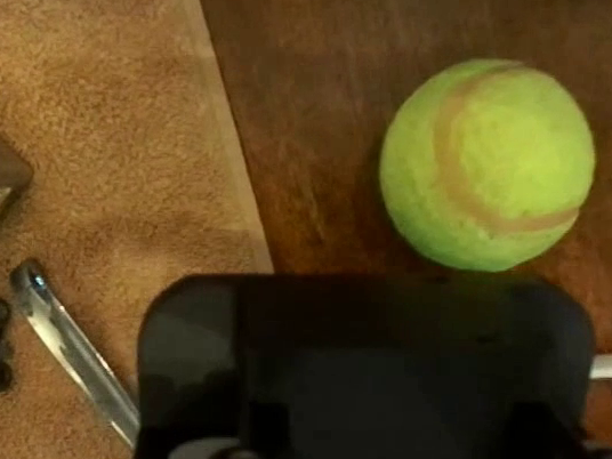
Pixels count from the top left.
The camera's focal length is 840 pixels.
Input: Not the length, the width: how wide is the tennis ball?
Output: 0.062 meters
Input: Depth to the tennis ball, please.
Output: 0.238 meters
